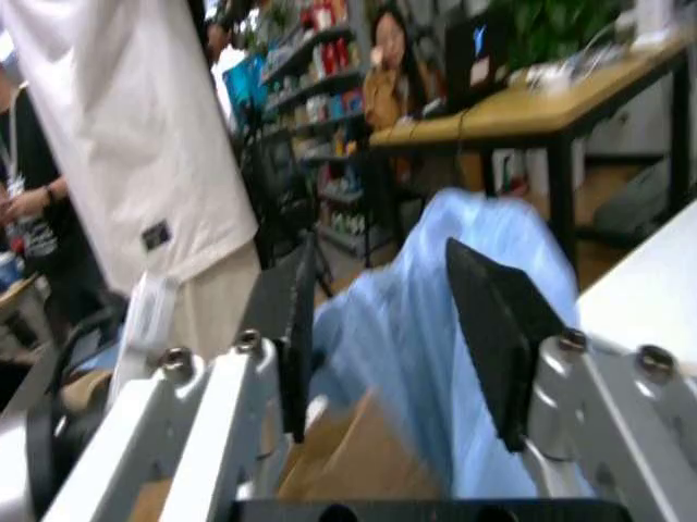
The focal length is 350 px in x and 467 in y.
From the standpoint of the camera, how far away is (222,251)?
687 mm

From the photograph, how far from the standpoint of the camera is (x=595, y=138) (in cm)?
251.4

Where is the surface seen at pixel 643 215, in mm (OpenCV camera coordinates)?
(1417, -174, 1666)

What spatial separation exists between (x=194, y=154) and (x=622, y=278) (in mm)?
643

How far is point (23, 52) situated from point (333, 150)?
2.26 m

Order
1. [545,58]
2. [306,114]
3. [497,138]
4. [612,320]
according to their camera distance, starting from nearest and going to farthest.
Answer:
1. [612,320]
2. [497,138]
3. [545,58]
4. [306,114]

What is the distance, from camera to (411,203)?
2.01 m

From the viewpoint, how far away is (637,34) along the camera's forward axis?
4.045 ft

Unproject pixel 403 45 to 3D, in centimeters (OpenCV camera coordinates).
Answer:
(28.1, -80.1, 171.1)

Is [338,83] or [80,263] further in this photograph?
[338,83]

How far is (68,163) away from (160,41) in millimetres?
232

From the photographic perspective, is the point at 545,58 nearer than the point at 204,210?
No

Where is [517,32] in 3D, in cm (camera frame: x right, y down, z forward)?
(105.8, -107.3, 215.3)

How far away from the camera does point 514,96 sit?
4.351ft

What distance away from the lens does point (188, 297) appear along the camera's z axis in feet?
2.25

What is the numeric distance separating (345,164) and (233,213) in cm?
204.5

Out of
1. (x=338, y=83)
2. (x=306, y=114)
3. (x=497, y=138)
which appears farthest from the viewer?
(x=306, y=114)

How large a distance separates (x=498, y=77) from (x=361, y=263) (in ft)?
4.47

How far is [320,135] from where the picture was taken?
3.01 m

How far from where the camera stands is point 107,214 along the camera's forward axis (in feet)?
2.07

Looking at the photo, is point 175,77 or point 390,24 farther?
point 390,24

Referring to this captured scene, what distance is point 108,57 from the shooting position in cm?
57.9

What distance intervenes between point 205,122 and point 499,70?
1.32 m
